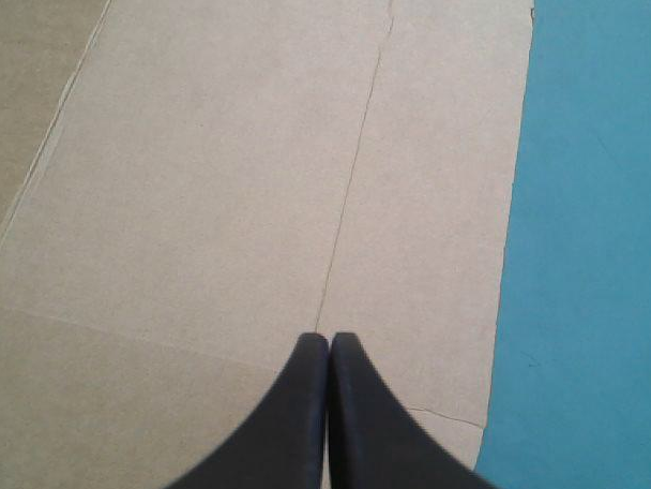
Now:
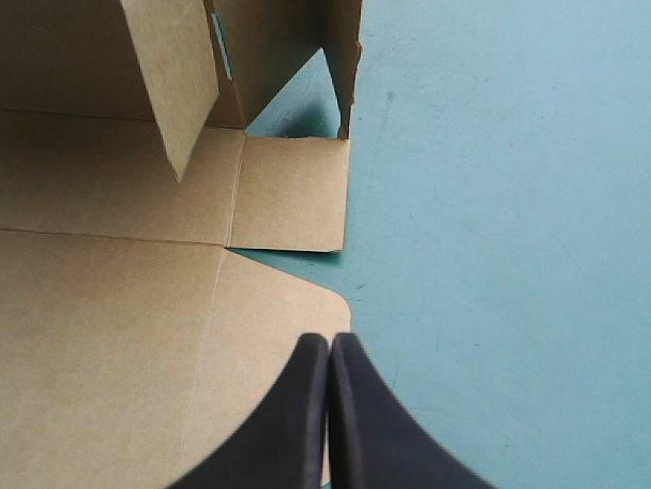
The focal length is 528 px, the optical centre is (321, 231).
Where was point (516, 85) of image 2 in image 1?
out of view
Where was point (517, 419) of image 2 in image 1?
[543, 337]
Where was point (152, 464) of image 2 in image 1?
[127, 397]
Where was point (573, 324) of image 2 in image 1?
[609, 229]
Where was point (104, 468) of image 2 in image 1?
[72, 402]
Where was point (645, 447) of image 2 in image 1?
out of view
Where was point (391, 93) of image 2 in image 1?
out of view
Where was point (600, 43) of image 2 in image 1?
out of view
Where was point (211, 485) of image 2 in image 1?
on the gripper
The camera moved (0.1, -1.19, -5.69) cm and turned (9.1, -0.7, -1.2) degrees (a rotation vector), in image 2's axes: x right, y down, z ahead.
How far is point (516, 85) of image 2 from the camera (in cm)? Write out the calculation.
Match in image 1: out of view, so can't triangulate
Depth by eye ≈ 47.9 cm
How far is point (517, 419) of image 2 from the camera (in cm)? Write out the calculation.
Match in image 1: (543, 337)
Lens distortion: small
With the camera's turn undone = (543, 337) rotated by (-9.1, 0.7, 1.2) degrees = (558, 434)
Disparity in x = 558 − 517 = 41 px
Pixels from centre = 558 − 321 = 237 px
Depth = (focal length × move right − pixels from centre × move ahead) ÷ disparity = (528 × 0.1 − 237 × (-5.69)) ÷ 41 = (52.8 − (-1348.53)) ÷ 41 = 1401.33 ÷ 41 = 34.2 cm
